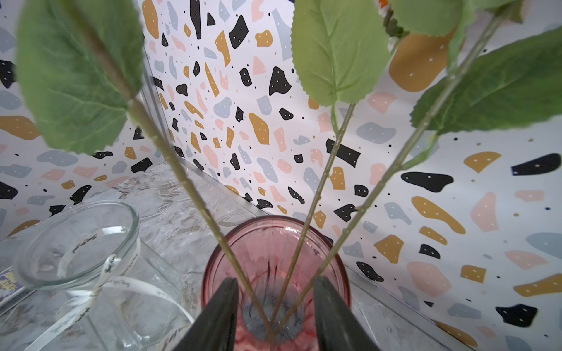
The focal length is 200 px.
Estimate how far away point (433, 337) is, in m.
0.303
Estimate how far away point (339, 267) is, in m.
0.141
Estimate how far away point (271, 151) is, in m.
0.384
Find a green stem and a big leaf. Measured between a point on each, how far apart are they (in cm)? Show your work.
Green stem: pixel (299, 245), depth ~ 16.0 cm
Big leaf: pixel (338, 35), depth ~ 13.4 cm
Offset across the image ~ 14.4 cm
Depth offset = 16.0 - 13.4 = 2.6 cm
Straight-line distance = sqrt(offset across the image**2 + depth offset**2) = sqrt(14.4**2 + 2.6**2) = 14.6 cm
